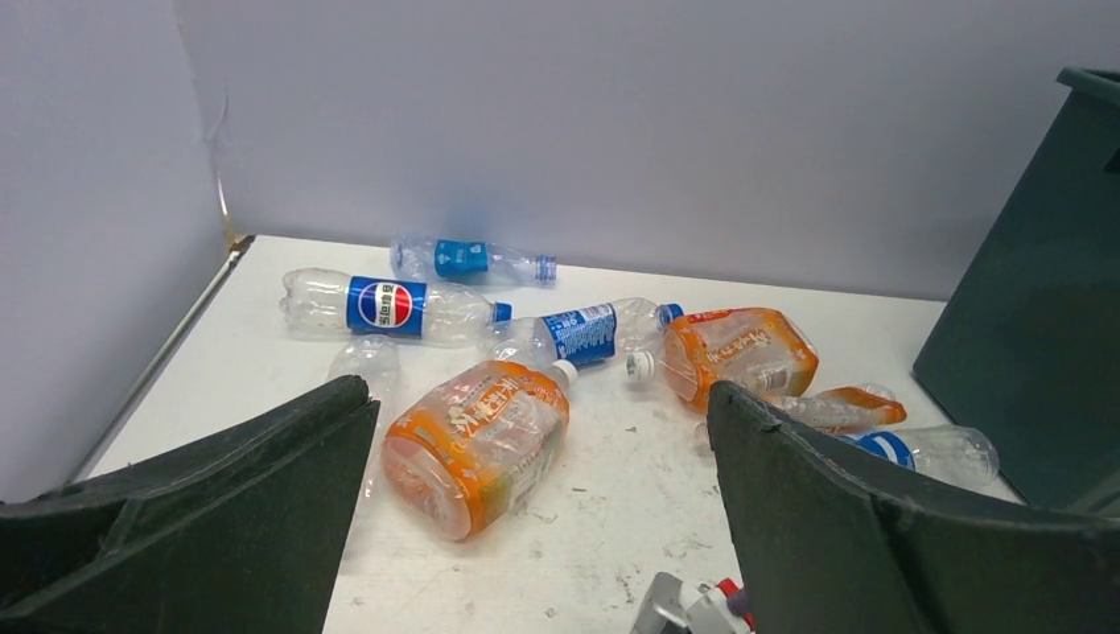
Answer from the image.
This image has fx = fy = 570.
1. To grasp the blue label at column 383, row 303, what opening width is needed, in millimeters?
Roughly 74 millimeters.
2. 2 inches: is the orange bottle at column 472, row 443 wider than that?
Yes.
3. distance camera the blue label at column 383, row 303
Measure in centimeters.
Roughly 57.8 centimeters.
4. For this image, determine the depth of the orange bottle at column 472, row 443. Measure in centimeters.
About 44.0 centimeters.
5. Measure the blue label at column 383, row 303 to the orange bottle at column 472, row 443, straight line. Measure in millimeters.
210 millimeters
